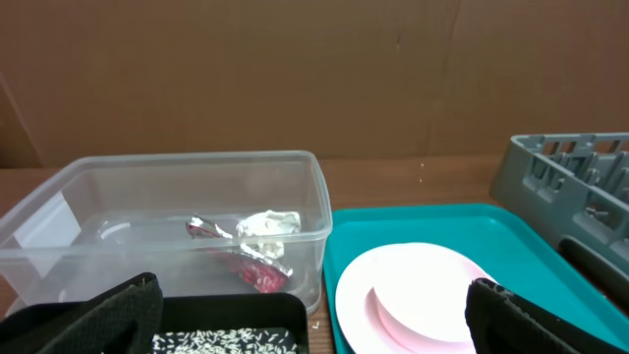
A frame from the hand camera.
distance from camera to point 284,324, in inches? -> Somewhere near 13 in.
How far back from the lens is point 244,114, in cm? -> Depth: 60 cm.
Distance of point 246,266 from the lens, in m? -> That's 0.29 m.
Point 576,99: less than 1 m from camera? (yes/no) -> Yes
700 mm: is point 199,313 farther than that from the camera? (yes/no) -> No
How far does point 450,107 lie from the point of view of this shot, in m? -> Approximately 0.64 m.
